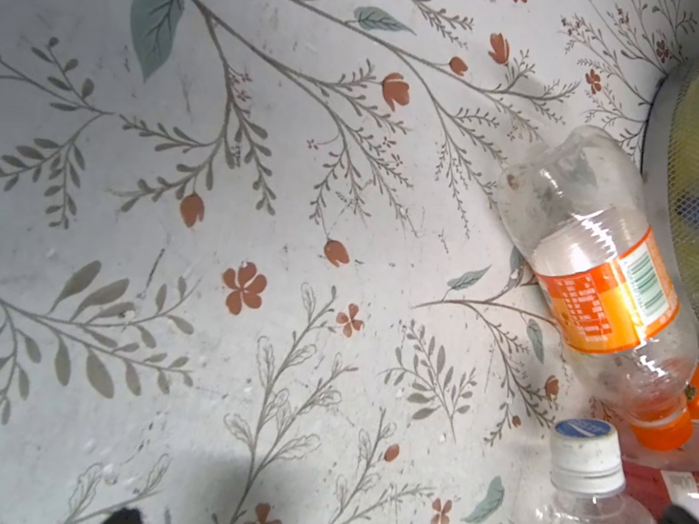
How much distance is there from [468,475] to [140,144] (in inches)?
7.47

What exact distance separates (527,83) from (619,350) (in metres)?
0.139

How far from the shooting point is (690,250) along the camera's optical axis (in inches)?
11.74

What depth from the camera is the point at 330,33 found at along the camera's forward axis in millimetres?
214

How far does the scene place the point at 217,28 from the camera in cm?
19.1

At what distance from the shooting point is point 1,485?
0.157 metres

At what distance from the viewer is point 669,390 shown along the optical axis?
0.784ft

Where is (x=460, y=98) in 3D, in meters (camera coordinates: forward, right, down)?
(0.247, 0.055, -0.075)

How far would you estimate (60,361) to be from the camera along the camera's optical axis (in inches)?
6.49

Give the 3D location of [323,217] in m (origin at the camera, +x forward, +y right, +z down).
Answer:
(0.209, -0.009, -0.017)

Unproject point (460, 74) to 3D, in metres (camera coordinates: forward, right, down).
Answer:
(0.247, 0.055, -0.086)

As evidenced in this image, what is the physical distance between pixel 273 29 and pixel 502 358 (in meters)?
0.175

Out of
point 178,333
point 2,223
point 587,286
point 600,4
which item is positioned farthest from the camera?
point 600,4

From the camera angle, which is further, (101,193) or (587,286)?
(587,286)

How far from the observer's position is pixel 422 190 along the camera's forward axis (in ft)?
0.766

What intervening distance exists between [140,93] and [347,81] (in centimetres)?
8.1

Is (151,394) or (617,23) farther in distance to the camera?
(617,23)

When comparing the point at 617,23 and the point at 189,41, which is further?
the point at 617,23

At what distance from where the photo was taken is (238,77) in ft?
0.637

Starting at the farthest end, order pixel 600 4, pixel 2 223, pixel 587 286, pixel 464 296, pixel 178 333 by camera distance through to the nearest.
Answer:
pixel 600 4, pixel 464 296, pixel 587 286, pixel 178 333, pixel 2 223

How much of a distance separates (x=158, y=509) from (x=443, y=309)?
13.3cm

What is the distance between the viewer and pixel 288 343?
20.0 centimetres

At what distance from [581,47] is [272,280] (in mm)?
234
